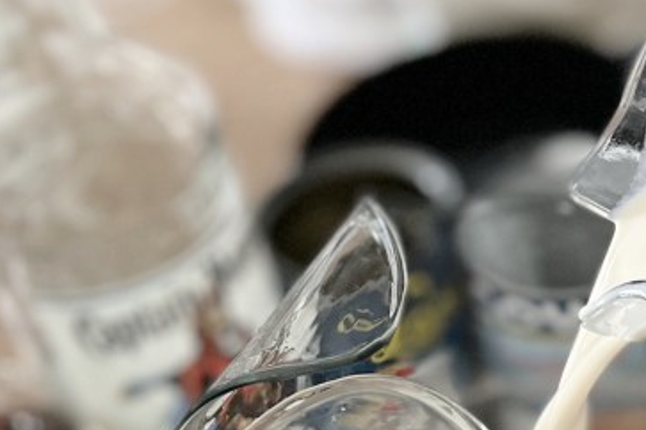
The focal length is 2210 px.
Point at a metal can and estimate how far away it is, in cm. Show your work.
Position in the image: (419, 230)
Opposite edges: (321, 151), (463, 358)
Span in the image = sqrt((463 - 321)^2 + (358 - 151)^2) = 251 px
Real span ≈ 7.8 cm
Depth = focal length * real span / span in the image = 2210 * 7.8 / 251 = 68.7 cm
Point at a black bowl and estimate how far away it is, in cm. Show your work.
Position in the image: (477, 100)
Opposite edges: (310, 130), (623, 79)
Span in the image = sqrt((623 - 310)^2 + (130 - 79)^2) = 317 px
Real span ≈ 11.3 cm
Depth = focal length * real span / span in the image = 2210 * 11.3 / 317 = 78.8 cm
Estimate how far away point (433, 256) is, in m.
0.649
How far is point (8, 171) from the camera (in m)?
0.636
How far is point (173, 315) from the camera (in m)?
0.617
